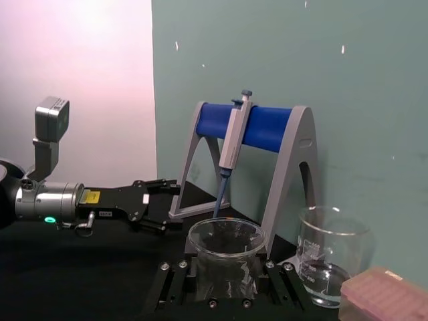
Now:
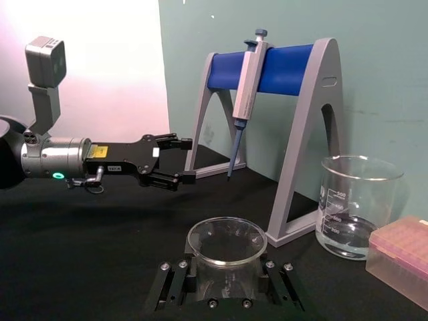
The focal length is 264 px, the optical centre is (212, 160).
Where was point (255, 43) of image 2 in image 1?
[241, 102]
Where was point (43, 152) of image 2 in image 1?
[37, 197]
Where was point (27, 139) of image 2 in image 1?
[23, 185]
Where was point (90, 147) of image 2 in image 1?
[83, 192]
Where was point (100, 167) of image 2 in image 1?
[92, 212]
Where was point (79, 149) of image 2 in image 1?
[73, 195]
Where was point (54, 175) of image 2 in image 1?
[46, 219]
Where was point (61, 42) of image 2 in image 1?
[67, 102]
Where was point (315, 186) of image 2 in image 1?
[294, 231]
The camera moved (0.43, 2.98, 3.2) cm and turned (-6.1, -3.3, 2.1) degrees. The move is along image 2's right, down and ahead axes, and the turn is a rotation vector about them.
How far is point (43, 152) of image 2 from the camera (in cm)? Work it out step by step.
Match in image 1: (37, 197)
Lens distortion: small
Without the rotation = (37, 197) rotated by (6.1, 3.3, -2.1) degrees = (61, 174)
Shift in y = 174 - 152 = 22 px
Pixels from centre = 174 - 160 = 14 px
Depth = (focal length · move down - pixels from centre · move ahead) / shift = (264 · 2.98 - 14 · 3.2) / 22 = (786.72 - 44.8) / 22 = 741.92 / 22 = 33.7 cm
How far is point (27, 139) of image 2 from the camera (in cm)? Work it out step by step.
Match in image 1: (23, 185)
Lens distortion: small
Without the rotation = (23, 185) rotated by (6.1, 3.3, -2.1) degrees = (47, 163)
Shift in y = 163 - 139 = 24 px
Pixels from centre = 163 - 160 = 3 px
Depth = (focal length · move down - pixels from centre · move ahead) / shift = (264 · 2.98 - 3 · 3.2) / 24 = (786.72 - 9.6) / 24 = 777.12 / 24 = 32.4 cm
